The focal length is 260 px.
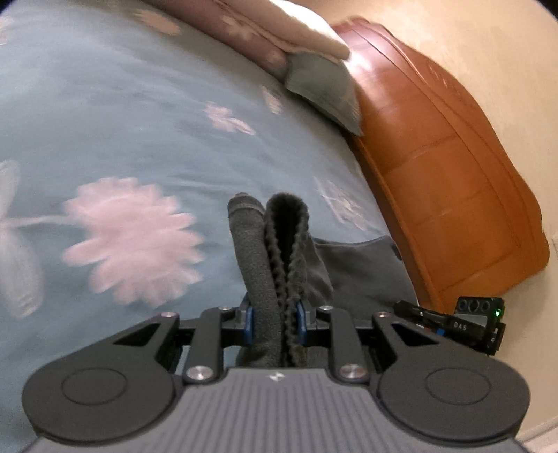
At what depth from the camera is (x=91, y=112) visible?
0.228 meters

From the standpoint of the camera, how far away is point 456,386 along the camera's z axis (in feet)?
0.156

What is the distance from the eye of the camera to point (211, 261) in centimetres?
27.5

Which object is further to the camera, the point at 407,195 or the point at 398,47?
the point at 398,47

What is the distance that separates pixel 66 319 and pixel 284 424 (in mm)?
185

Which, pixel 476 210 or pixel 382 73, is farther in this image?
pixel 382 73

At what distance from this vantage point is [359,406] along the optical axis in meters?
0.049

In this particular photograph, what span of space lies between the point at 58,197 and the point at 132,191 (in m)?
0.082

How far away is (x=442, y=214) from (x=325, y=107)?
0.584 m

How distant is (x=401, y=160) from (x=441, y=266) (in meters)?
0.440

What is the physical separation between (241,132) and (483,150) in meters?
0.944

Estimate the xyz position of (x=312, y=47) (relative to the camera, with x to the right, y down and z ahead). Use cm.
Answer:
(13.4, -70.7, 78.6)

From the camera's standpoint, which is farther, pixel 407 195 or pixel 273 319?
pixel 407 195

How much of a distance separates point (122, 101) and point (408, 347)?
38.7cm

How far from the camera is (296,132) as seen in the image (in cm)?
67.0

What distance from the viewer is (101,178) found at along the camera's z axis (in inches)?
8.42

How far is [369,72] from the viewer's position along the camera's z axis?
42.20 inches

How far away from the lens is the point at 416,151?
35.12 inches

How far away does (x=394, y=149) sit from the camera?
0.943m

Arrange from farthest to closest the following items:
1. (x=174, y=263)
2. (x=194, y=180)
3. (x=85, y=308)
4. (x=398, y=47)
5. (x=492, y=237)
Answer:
(x=398, y=47)
(x=492, y=237)
(x=194, y=180)
(x=174, y=263)
(x=85, y=308)

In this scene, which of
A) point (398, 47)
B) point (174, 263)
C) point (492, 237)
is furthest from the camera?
point (398, 47)

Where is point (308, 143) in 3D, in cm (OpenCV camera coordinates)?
(8.9, -25.9, 69.6)

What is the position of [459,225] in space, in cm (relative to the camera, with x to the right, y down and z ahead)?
(64.8, -3.6, 75.9)
